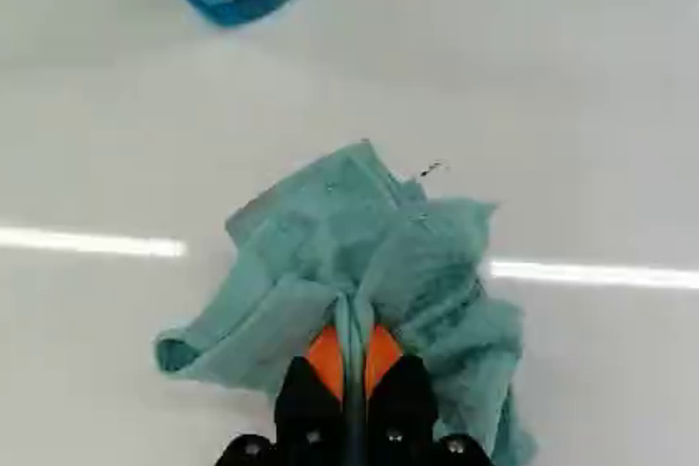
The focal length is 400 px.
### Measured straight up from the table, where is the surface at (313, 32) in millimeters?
approx. 0 mm

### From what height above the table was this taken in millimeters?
approx. 219 mm

